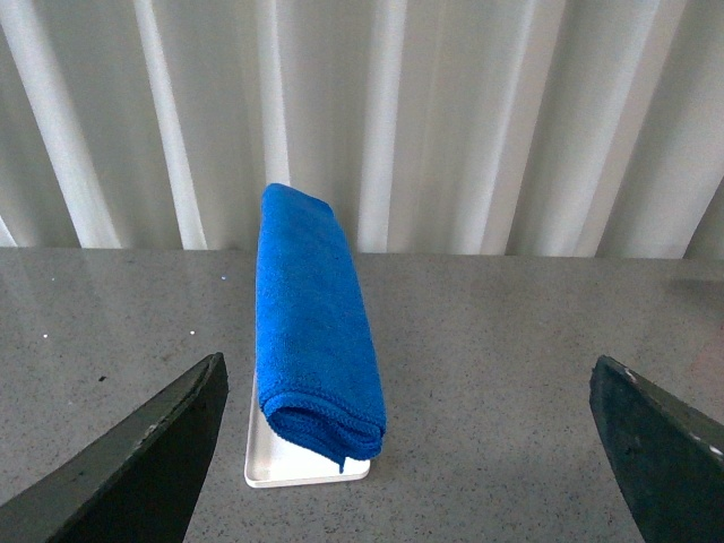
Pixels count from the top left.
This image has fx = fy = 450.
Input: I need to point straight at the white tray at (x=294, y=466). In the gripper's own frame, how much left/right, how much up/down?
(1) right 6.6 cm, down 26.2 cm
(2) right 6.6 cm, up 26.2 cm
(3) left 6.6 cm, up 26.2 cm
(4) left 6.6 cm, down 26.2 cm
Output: 4
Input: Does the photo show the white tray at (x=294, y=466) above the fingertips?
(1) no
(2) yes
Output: 1
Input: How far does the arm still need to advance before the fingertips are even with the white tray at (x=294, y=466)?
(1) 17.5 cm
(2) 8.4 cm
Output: 1
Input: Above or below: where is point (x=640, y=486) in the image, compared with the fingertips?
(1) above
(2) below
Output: 2
